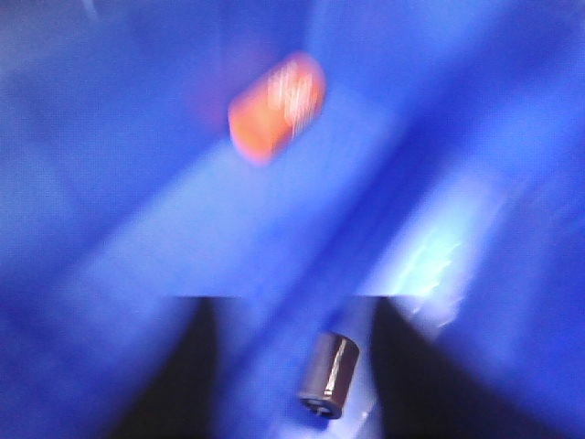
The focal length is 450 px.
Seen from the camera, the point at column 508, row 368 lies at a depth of fourteen inches.
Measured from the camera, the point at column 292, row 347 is twelve inches away.
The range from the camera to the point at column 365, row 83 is sixteen inches.
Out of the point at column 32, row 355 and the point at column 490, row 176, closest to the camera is the point at column 32, row 355.
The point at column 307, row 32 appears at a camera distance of fifteen inches.
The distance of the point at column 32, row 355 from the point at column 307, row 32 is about thirteen inches.
